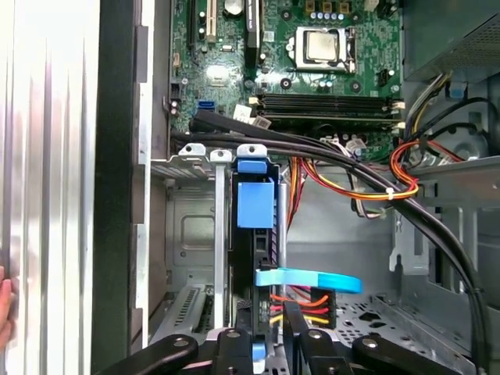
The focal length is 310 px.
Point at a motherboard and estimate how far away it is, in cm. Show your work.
Position in the image: (309, 68)
Edge pixels: (170, 80), (400, 80)
Apparent span = 400 − 170 = 230 px
Physical span ≈ 24.4 cm
Distance from the camera = focal length × physical span / apparent span = 310 × 24.4 / 230 = 32.9 cm
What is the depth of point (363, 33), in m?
0.330
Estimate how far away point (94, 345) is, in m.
0.154
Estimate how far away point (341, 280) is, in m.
0.172
